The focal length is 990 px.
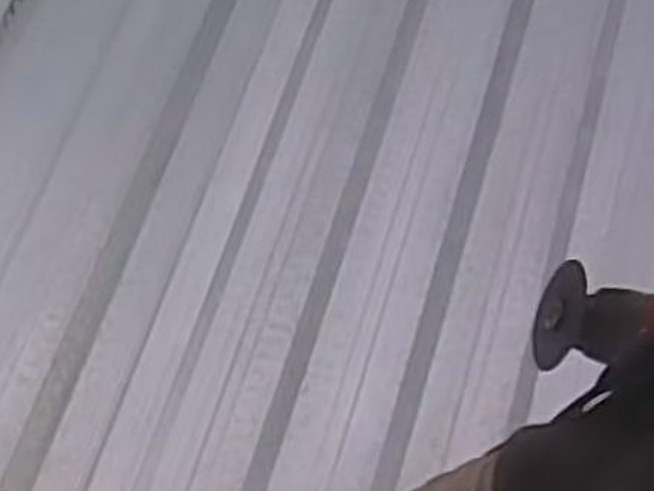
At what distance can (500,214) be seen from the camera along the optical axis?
1689mm

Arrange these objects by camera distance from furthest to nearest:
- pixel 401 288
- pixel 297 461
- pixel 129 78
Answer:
pixel 129 78 → pixel 401 288 → pixel 297 461

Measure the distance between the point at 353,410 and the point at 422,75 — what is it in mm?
679

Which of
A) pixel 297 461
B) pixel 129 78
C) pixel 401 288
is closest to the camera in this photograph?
pixel 297 461

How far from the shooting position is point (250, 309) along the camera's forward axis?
5.138 ft

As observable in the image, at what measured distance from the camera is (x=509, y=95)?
1.860m

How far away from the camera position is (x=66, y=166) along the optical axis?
5.810 feet

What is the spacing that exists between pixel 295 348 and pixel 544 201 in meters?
0.490

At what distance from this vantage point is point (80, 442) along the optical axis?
1.478m

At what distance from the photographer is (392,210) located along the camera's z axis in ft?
5.683

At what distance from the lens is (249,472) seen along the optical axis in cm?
145.4

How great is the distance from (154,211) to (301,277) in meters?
0.300

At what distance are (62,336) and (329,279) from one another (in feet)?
1.462

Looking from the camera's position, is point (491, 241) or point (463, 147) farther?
point (463, 147)

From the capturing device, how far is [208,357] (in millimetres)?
1539

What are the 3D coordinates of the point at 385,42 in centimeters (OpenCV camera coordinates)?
(10.7, -38.1, 195.3)

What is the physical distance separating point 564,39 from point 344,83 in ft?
1.382

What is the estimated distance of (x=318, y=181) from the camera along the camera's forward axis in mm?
1749

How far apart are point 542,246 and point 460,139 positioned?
0.279 meters

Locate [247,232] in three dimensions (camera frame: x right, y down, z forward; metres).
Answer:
(-0.132, -0.020, 1.640)

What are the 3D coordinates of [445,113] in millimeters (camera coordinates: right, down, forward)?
(210, -236, 1862)

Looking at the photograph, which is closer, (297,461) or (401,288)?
(297,461)

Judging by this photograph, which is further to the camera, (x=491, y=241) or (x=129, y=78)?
(x=129, y=78)
